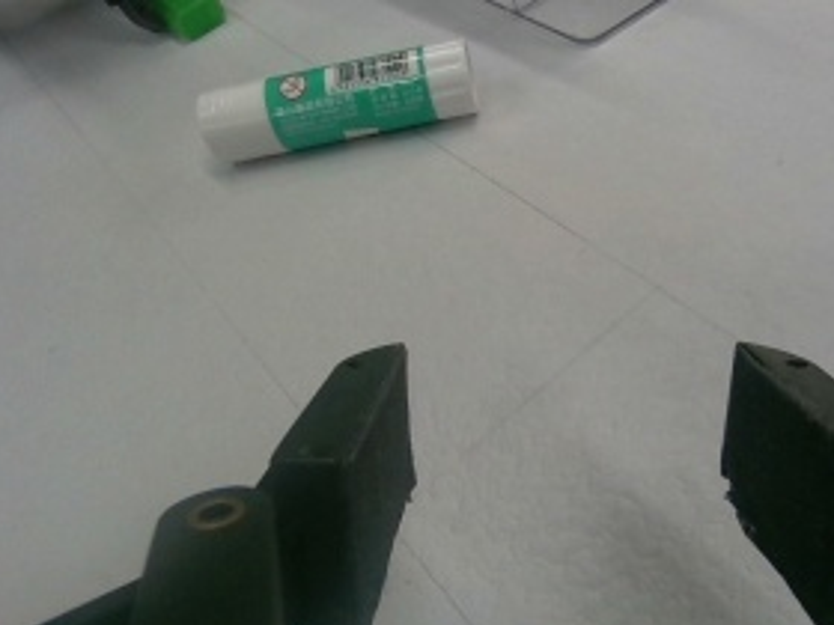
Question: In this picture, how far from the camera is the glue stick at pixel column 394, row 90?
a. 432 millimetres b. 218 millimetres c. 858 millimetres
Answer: b

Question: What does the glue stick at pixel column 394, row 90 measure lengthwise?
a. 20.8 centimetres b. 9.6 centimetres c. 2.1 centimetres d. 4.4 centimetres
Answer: b

